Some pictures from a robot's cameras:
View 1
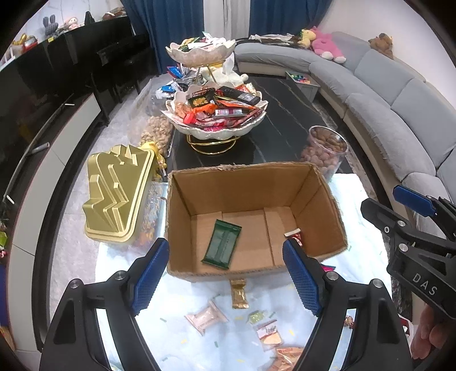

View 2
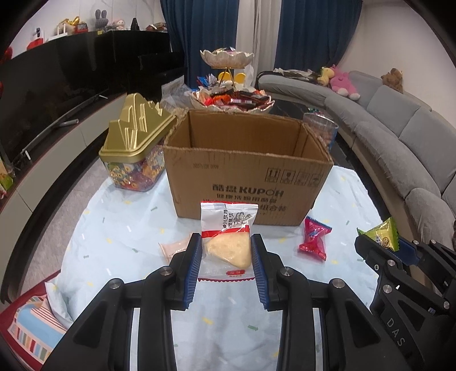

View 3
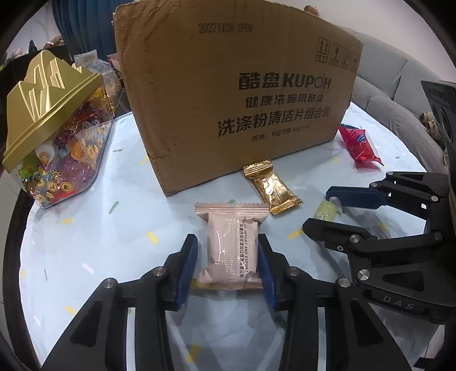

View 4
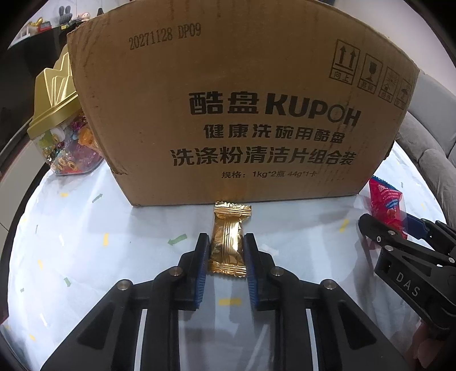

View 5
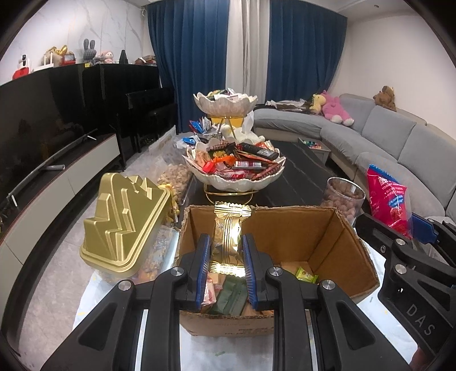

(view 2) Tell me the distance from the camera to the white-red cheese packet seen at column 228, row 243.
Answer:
117 mm
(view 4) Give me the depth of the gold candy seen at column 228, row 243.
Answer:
120 mm
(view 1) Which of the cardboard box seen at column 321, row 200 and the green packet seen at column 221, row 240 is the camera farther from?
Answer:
the green packet
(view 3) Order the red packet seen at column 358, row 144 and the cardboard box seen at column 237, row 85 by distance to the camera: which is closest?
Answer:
the cardboard box
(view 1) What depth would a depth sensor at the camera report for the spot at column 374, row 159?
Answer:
783 mm
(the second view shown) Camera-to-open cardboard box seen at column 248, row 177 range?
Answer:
233 mm
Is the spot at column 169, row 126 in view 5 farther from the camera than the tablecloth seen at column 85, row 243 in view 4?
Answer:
yes
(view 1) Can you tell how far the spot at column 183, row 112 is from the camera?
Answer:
412 mm
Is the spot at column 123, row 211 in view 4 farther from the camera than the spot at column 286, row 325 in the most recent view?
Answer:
yes
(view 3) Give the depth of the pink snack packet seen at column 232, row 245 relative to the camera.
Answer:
98 mm
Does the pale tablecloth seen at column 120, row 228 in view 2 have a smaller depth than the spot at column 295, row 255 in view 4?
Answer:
no
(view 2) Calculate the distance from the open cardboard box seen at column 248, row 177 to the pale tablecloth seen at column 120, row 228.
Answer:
259 mm
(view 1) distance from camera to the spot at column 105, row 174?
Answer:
239 mm
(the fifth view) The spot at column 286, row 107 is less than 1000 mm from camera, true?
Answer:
no
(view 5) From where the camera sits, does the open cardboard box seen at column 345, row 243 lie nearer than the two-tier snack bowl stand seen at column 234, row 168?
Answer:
yes
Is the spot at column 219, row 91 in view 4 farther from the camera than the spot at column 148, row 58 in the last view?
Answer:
no
